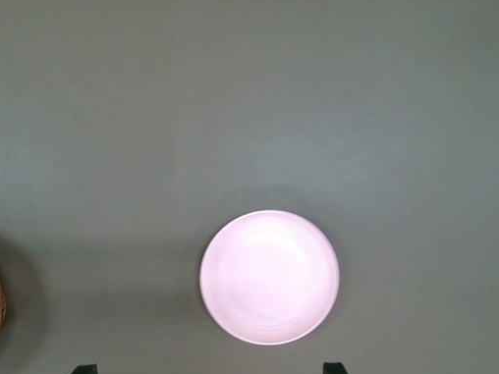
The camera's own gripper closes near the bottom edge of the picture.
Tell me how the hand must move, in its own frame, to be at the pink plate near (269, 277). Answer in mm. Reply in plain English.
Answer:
In the tool frame, the offset from the fingertips to the pink plate near (269, 277) is 64 mm to the right, 54 mm down and 399 mm forward.
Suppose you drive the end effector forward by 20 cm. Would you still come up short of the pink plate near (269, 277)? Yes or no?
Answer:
Yes.
